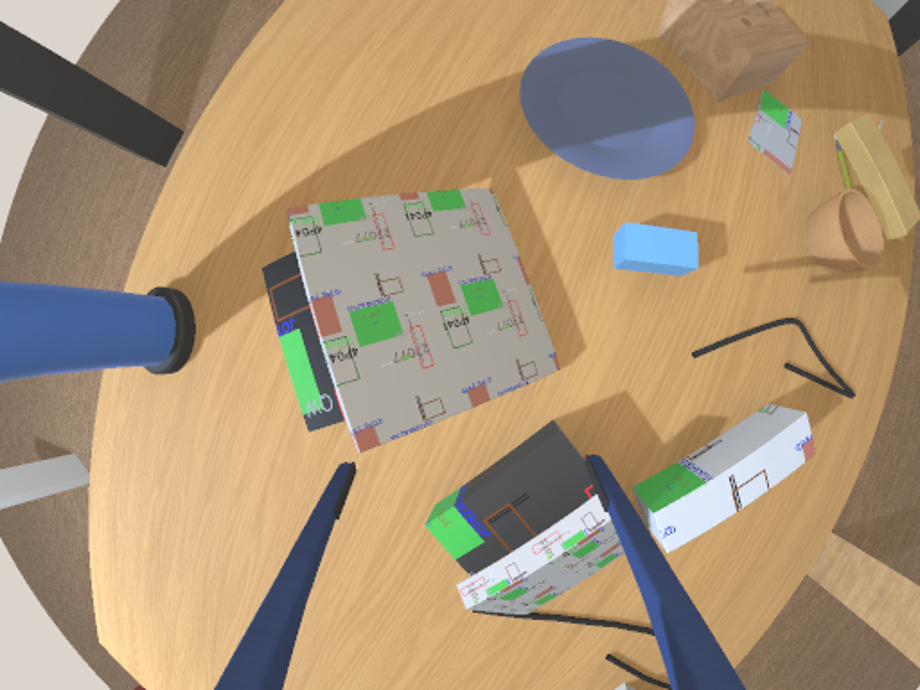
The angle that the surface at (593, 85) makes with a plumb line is 90°.
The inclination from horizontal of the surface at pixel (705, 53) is 90°.
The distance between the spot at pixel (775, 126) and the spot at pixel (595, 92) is 19.4 cm.
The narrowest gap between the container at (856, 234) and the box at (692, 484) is 13.8 cm.
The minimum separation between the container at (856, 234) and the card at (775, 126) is 4.1 cm.
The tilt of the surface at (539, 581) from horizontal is 43°.
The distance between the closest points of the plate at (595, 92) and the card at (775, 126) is 6.8 cm.
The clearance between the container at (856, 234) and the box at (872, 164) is 7.5 cm.
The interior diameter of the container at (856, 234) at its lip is 6.6 cm.
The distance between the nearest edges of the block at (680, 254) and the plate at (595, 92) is 4.1 cm.
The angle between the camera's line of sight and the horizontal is 83°.
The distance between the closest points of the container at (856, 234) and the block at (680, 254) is 14.1 cm.
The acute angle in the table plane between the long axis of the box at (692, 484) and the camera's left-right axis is 26°.
